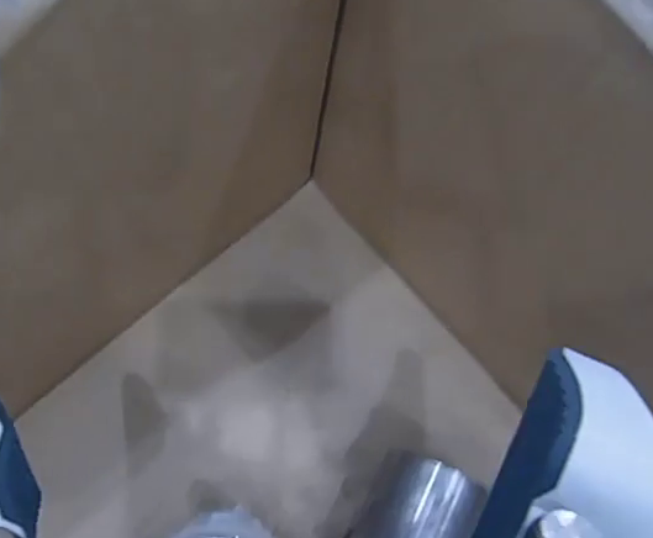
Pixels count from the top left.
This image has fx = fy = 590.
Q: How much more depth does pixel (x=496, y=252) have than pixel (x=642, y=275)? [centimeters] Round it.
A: 4 cm behind.
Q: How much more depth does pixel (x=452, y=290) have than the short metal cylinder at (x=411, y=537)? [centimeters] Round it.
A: 3 cm behind.
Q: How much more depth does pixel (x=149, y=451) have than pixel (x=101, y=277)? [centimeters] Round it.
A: 3 cm behind.
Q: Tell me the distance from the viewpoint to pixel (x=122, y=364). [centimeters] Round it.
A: I'd estimate 22 cm.
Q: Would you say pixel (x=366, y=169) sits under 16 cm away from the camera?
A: No
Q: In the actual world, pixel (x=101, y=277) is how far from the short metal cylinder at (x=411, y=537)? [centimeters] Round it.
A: About 13 cm.
